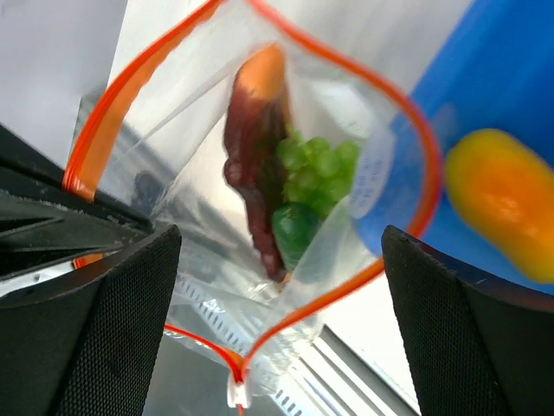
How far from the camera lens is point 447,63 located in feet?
0.588

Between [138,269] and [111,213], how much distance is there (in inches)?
2.07

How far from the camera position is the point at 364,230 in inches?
8.57

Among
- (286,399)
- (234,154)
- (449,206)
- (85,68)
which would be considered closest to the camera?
(234,154)

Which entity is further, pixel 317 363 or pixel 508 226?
pixel 317 363

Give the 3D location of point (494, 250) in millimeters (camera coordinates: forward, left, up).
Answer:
(274, -175, -33)

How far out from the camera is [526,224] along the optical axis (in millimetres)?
225

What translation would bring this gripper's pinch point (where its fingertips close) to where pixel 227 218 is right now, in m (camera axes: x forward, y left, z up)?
(0.292, 0.069, 0.006)

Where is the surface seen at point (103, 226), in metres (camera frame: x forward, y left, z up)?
(0.148, 0.078, -0.007)

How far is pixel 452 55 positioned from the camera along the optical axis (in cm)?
17.8

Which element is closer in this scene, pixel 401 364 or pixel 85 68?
pixel 401 364

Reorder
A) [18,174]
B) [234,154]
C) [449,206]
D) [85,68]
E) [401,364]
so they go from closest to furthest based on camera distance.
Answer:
[18,174], [234,154], [449,206], [401,364], [85,68]

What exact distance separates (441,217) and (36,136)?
2.145 ft

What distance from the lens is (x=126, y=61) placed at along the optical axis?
527 millimetres

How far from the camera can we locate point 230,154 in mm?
231

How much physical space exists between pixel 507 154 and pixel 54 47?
621mm

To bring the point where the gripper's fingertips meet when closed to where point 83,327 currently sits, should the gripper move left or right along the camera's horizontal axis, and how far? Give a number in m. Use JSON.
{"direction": "left", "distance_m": 0.046}

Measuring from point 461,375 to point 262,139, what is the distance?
0.603 feet

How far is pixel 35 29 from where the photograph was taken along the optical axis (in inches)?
19.19

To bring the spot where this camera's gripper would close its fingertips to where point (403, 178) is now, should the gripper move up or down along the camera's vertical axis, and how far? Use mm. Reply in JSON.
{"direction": "up", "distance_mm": 37}

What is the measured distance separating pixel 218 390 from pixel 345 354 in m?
0.239

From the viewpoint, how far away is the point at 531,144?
25.4cm

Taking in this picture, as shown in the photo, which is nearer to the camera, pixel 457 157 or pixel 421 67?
pixel 457 157

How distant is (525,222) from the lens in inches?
8.84

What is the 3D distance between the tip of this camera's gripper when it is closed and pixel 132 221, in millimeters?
69

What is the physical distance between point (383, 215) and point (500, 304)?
0.468 ft

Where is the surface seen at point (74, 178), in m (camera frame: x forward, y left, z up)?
(0.141, 0.087, 0.013)
